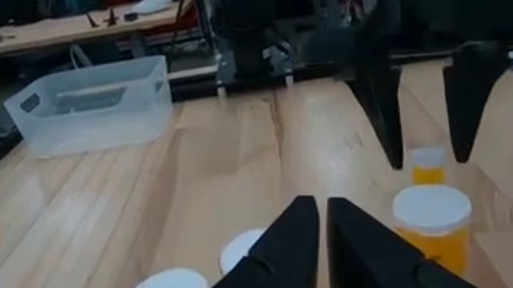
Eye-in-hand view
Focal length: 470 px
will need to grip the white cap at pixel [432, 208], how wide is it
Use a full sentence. The white cap at pixel [432, 208] is approximately 46 millimeters in width.
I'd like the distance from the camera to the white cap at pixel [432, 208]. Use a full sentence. The range from the camera to the white cap at pixel [432, 208] is 286 millimeters.
